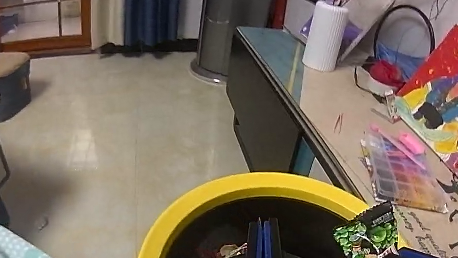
Does the white vase measure more than 4 cm in width?
yes
Which lateral direction should the white vase be displaced in so that it is horizontally centred in the frame, the camera remaining stationary?
left
